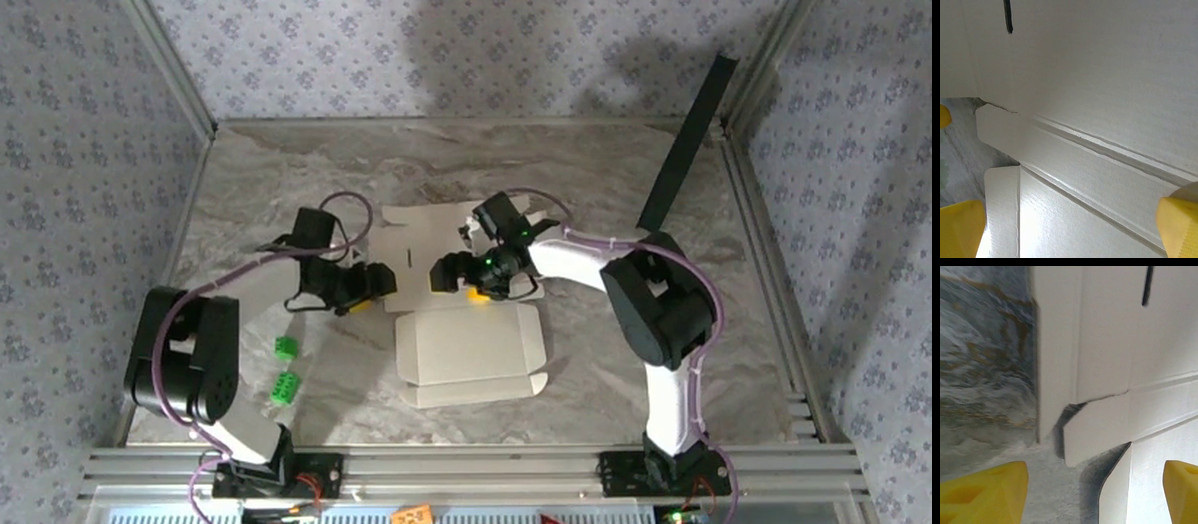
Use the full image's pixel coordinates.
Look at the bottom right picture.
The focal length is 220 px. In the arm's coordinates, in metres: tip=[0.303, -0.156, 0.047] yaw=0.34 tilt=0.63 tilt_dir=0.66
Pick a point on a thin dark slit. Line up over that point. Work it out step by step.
Thin dark slit: pixel (1149, 282)
Going straight down, the gripper lands at: (1059, 442)
Gap right in the image ~ 0.061 m
Gap up in the image ~ 0.088 m
Image right, in the arm's axes = (cos(yaw), sin(yaw)) = (cos(0.34), sin(0.34)) = (0.943, 0.333)
Image up, in the arm's axes = (-sin(yaw), cos(yaw)) = (-0.333, 0.943)
Move = gap right * image right + gap up * image up = 0.061 * (0.943, 0.333) + 0.088 * (-0.333, 0.943) = (0.028, 0.103) m
Target = tip + move = (0.303, -0.156) + (0.028, 0.103) = (0.331, -0.053) m
Distance to move = sqrt(0.028**2 + 0.103**2) = 0.107 m
Lined up to begin with (within 0.02 m)? 0.107 >= 0.02, so no
